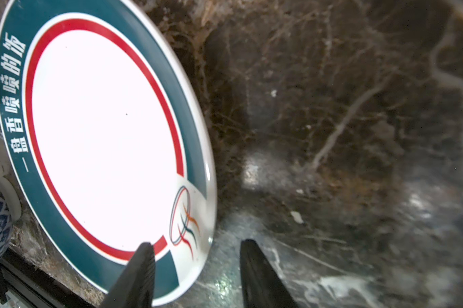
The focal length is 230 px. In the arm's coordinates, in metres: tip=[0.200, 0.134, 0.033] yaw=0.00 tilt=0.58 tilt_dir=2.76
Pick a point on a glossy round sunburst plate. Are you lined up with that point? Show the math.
Glossy round sunburst plate: at (106, 137)
Where the gripper would land: (202, 245)
Error right in the image ~ -0.072 m
Error up in the image ~ 0.031 m
Image right, in the arm's axes = (cos(yaw), sin(yaw)) = (cos(0.00), sin(0.00)) = (1.000, 0.000)
Image up, in the arm's axes = (-sin(yaw), cos(yaw)) = (0.000, 1.000)
Move = error right * image right + error up * image up = -0.072 * (1.000, 0.000) + 0.031 * (0.000, 1.000) = (-0.072, 0.031) m
Target = tip + move = (0.200, 0.134) + (-0.072, 0.031) = (0.128, 0.165) m
Distance to move = sqrt((-0.072)**2 + 0.031**2) = 0.078 m
Lined up (within 0.02 m)? 0.078 >= 0.02, so no
